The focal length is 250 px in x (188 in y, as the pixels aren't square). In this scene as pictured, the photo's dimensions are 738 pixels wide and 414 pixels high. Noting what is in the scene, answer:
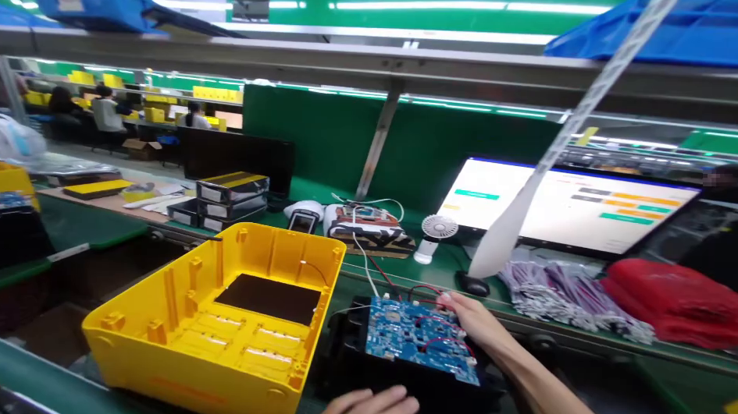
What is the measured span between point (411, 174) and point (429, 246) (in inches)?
19.06

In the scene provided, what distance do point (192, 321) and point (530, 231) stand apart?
940 mm

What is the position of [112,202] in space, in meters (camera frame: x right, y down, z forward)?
(-0.863, -0.020, 0.682)

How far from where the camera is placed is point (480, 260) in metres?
0.471

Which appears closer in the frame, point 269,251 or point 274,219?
point 269,251

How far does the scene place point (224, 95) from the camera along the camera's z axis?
360.4 cm

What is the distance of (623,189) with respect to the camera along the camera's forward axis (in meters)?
0.787

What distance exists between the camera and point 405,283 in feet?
2.208

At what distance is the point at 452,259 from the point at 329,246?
19.96 inches

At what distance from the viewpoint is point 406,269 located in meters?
0.830

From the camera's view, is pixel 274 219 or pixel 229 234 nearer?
pixel 229 234

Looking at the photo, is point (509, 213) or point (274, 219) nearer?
point (509, 213)

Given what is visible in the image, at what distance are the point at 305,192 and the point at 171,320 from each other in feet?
2.662

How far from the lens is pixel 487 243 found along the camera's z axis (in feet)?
1.483

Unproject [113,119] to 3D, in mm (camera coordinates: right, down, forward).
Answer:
(-3496, -1595, 2732)

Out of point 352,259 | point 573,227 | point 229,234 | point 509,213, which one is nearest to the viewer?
point 509,213

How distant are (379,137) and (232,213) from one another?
1.941 ft

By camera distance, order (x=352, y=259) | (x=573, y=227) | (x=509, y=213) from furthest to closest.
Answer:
1. (x=573, y=227)
2. (x=352, y=259)
3. (x=509, y=213)

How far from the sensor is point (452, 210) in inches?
33.51

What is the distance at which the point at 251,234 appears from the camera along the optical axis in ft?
1.616

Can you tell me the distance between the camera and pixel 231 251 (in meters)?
0.510

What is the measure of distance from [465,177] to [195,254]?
73.0cm

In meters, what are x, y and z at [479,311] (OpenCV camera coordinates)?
(0.145, 0.188, 0.375)
